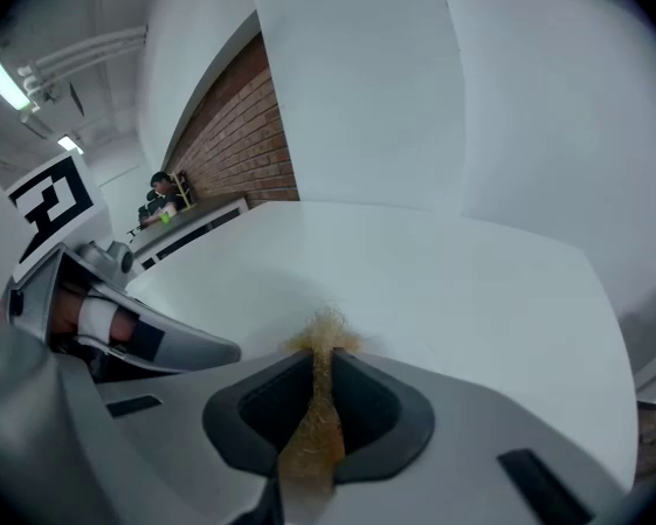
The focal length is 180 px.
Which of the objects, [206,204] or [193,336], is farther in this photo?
[206,204]

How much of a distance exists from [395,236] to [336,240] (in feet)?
0.302

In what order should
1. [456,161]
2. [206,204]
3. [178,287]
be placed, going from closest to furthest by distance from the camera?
[456,161]
[178,287]
[206,204]

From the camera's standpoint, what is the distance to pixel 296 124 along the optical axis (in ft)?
1.200

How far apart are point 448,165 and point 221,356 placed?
379 millimetres

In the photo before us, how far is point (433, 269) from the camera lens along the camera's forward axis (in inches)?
7.36

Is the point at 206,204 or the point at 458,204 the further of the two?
the point at 206,204

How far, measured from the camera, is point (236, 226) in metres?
0.445

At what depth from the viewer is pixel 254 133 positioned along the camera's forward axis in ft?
2.340

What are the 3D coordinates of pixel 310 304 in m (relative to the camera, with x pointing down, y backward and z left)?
(0.045, -0.183, 0.019)

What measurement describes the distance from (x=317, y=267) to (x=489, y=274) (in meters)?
0.210

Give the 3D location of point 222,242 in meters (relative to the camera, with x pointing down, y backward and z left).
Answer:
(-0.046, -0.372, 0.244)

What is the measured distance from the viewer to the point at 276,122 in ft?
1.994

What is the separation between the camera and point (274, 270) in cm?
24.5

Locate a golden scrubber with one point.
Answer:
[312, 429]

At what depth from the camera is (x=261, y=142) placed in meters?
0.721

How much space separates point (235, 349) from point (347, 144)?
0.391 meters

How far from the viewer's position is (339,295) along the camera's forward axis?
0.611 feet
